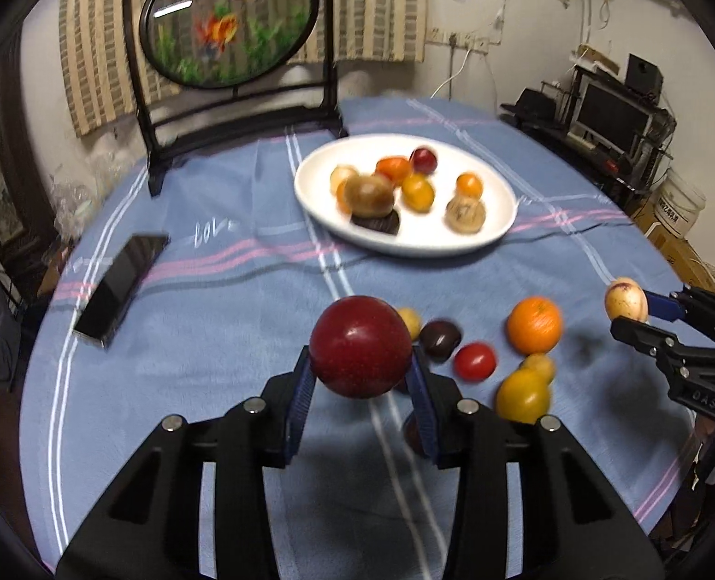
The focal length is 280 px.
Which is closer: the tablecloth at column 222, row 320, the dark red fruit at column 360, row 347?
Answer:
the dark red fruit
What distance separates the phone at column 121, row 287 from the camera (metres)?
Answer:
0.225 m
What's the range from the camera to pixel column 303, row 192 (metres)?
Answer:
0.276 m
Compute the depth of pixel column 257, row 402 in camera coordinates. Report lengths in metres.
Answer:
0.077 m
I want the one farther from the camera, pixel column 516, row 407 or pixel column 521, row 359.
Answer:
pixel column 521, row 359
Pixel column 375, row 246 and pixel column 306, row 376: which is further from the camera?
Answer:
pixel column 375, row 246
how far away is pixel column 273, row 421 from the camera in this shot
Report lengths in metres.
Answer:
0.073 m
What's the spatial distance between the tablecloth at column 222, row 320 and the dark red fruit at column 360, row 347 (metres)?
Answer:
0.161 m
